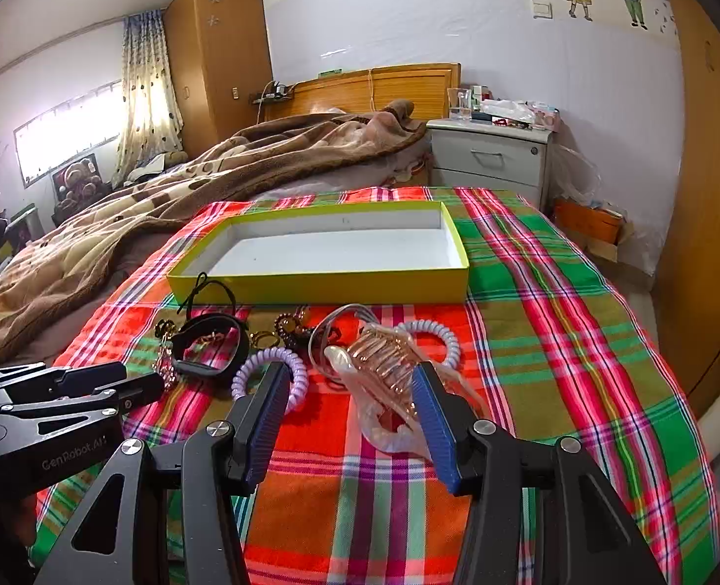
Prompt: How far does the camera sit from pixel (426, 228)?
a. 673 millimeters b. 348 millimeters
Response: b

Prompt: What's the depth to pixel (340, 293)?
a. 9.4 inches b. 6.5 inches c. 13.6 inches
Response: a

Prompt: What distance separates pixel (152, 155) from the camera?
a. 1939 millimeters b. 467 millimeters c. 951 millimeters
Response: a

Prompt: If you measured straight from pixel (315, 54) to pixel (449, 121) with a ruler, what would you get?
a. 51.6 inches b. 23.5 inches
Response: a

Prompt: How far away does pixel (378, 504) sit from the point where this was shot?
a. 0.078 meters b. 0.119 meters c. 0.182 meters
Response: b

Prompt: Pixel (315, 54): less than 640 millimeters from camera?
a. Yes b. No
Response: b

